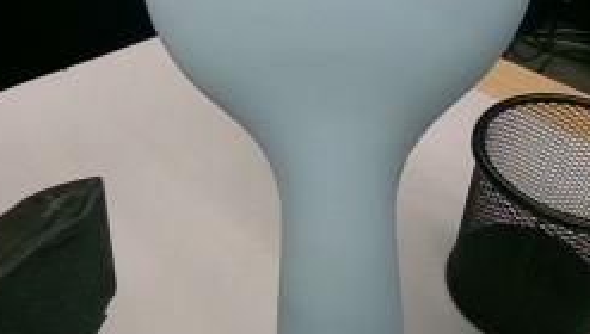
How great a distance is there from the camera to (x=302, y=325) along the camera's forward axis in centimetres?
8.4

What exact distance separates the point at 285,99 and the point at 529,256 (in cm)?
17.8

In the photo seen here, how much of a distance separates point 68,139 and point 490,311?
1.025 ft

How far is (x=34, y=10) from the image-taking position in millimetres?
664

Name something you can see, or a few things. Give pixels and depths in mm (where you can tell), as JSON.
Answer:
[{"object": "mesh cup", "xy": [557, 227]}, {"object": "handle", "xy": [337, 270], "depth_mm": 81}]

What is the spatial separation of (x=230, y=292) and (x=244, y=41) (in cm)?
23.0

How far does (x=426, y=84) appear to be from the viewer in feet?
0.249

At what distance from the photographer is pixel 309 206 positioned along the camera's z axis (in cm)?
8.1

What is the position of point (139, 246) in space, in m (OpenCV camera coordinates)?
(-0.092, 0.047, 0.312)

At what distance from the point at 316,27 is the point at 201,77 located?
0.030 metres

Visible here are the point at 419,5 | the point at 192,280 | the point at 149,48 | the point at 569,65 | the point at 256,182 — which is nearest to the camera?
the point at 419,5

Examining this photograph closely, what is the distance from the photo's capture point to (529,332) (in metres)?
0.246

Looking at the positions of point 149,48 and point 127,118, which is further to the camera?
point 149,48

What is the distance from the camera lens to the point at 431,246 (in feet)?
1.006

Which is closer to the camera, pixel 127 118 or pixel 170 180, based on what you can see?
pixel 170 180

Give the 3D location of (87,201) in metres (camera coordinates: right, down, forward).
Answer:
(-0.035, 0.006, 0.089)

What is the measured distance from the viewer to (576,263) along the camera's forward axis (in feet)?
0.683

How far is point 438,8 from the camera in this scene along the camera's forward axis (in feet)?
0.236
